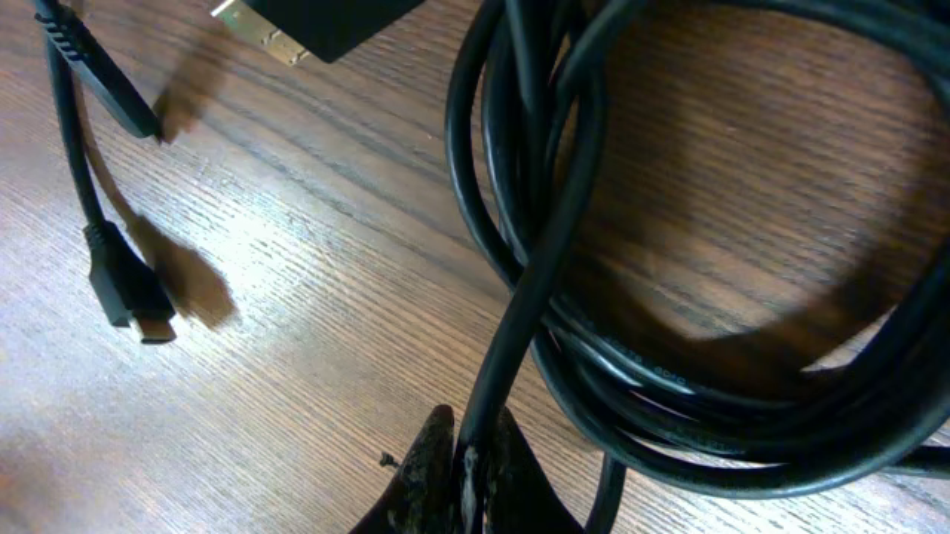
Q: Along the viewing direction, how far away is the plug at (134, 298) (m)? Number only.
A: 0.170
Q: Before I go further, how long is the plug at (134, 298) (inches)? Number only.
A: 1.9
